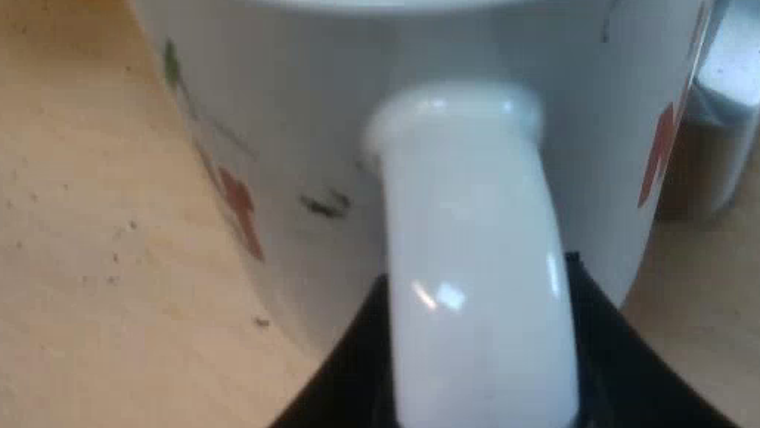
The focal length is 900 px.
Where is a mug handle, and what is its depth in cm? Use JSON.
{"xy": [478, 291], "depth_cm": 8.1}
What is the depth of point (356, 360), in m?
0.08
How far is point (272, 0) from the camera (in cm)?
9.4
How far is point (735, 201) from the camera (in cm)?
27.9
